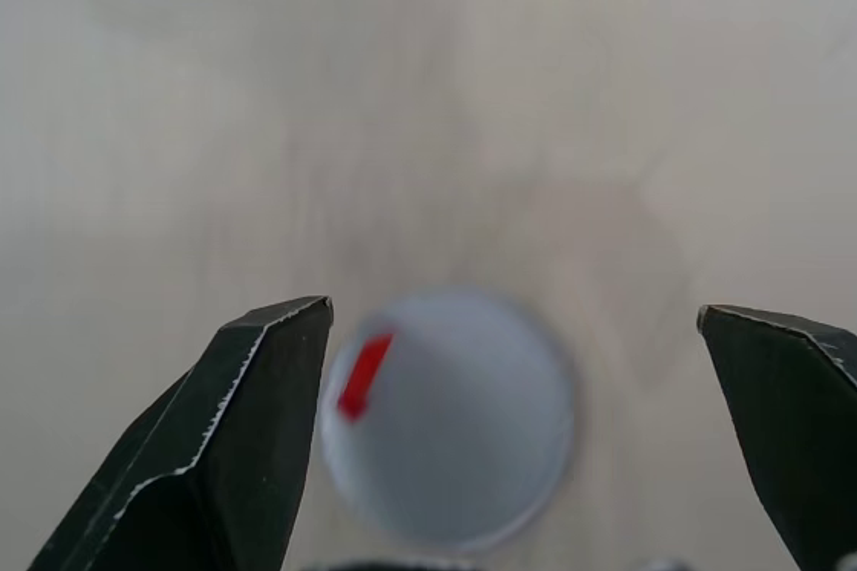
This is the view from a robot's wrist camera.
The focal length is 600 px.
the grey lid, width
approx. 0.052 metres
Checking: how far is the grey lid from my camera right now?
approx. 0.122 metres
